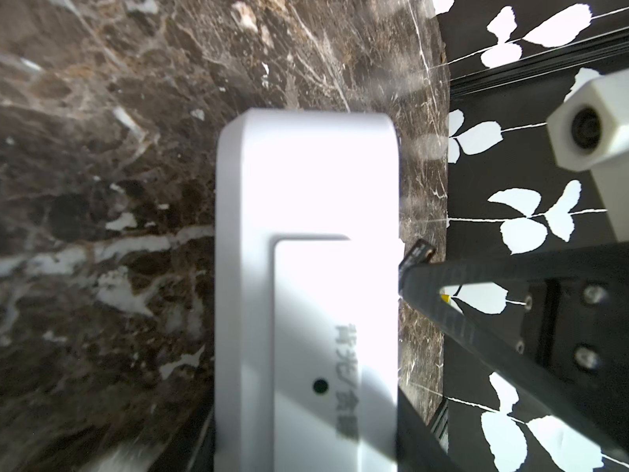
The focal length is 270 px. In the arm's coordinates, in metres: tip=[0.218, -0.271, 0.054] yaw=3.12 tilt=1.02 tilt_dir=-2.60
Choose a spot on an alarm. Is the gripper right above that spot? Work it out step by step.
Alarm: at (306, 229)
Going straight down, the gripper lands at: (222, 350)
Offset right in the image ≈ -0.023 m, ignoring height (the point only appears right of the landing spot because of the viewpoint)
Offset up in the image ≈ 0.051 m
Image right, in the arm's axes = (cos(yaw), sin(yaw)) = (cos(3.12), sin(3.12)) = (-1.000, 0.022)
Image up, in the arm's axes = (-sin(yaw), cos(yaw)) = (-0.022, -1.000)
Move = offset right * image right + offset up * image up = -0.023 * (-1.000, 0.022) + 0.051 * (-0.022, -1.000) = (0.022, -0.052) m
Goal = tip + move = (0.218, -0.271) + (0.022, -0.052) = (0.240, -0.323) m
Length of the move = sqrt(0.022^2 + (-0.052)^2) = 0.056 m
Lined up (within 0.02 m)? 0.056 >= 0.02, so no
